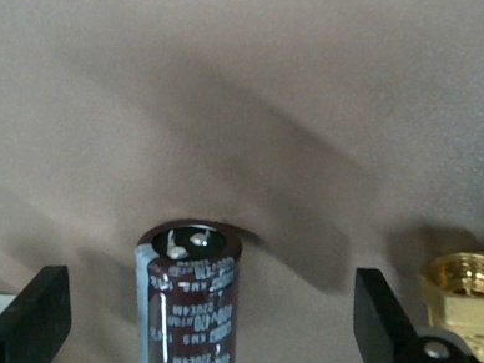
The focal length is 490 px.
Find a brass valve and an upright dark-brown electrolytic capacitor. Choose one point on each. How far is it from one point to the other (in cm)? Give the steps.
Brass valve: at (482, 300), depth ≈ 12.7 cm
Upright dark-brown electrolytic capacitor: at (188, 313), depth ≈ 13.0 cm
Offset in the image plane ≈ 7.8 cm
Depth offset = 13.0 - 12.7 = 0.3 cm
Total distance = sqrt(offset in the image plane^2 + depth offset^2) = sqrt(7.8^2 + 0.3^2) = 7.8 cm
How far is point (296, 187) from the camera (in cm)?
14.8
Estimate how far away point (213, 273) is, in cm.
13.0
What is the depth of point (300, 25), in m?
0.136
